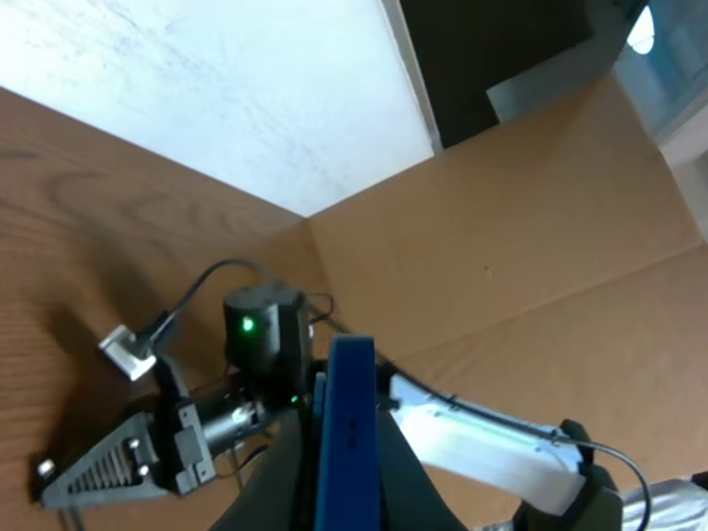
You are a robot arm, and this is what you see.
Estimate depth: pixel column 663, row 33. around 2776 millimetres
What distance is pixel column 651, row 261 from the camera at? around 960 millimetres
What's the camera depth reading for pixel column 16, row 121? around 446 millimetres
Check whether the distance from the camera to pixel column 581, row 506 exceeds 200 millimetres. yes
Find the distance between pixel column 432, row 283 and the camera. around 1109 millimetres
